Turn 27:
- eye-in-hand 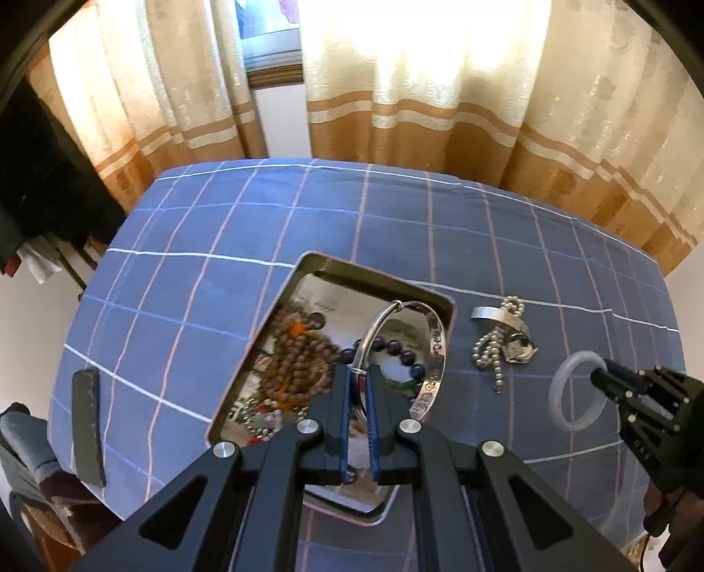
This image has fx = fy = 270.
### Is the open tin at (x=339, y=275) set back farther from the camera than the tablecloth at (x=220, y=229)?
no

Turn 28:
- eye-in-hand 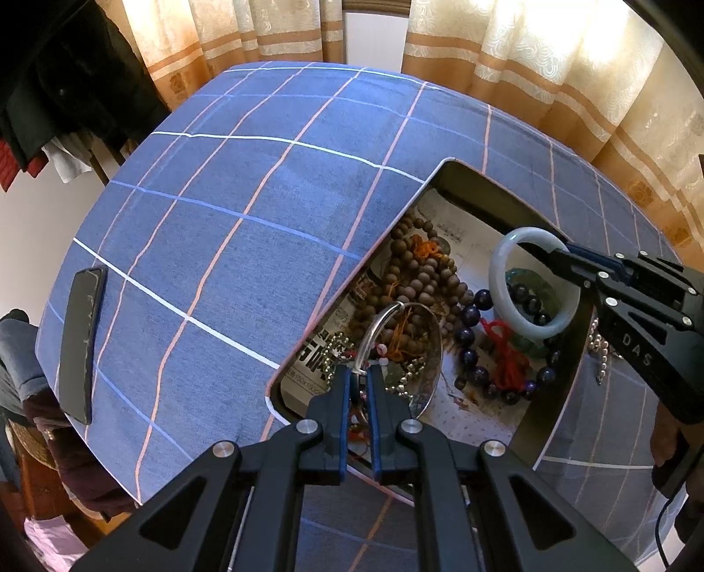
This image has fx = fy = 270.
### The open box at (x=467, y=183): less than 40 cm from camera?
yes

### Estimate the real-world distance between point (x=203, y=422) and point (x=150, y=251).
about 15.8 cm

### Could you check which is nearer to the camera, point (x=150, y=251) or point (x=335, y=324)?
point (x=335, y=324)

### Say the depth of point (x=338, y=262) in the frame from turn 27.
about 24.9 cm

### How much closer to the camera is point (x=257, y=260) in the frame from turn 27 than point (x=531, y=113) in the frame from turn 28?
12.4 cm

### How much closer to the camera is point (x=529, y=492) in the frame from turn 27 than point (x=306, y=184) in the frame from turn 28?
16.4 cm

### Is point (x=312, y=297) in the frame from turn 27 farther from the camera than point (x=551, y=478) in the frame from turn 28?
yes

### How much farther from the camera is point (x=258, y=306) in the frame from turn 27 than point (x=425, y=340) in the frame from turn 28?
11.6 cm

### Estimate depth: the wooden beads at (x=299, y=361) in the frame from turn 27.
about 22.4 cm

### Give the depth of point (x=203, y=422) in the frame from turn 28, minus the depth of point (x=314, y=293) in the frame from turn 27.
-12.7 cm

